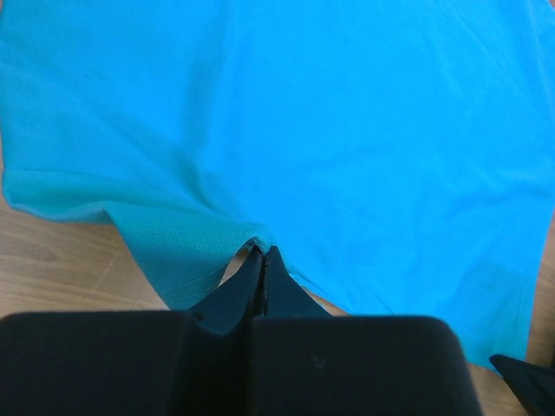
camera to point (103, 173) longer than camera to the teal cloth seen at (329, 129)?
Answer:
No
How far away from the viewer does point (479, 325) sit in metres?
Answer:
Approx. 0.393 metres
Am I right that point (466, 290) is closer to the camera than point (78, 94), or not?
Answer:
No
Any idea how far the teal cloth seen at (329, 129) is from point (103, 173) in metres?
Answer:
Approx. 0.168 metres
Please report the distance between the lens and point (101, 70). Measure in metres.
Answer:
Approx. 0.195 metres
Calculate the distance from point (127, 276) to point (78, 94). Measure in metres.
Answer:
Approx. 0.112 metres
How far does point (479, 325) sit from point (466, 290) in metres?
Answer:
Approx. 0.054 metres
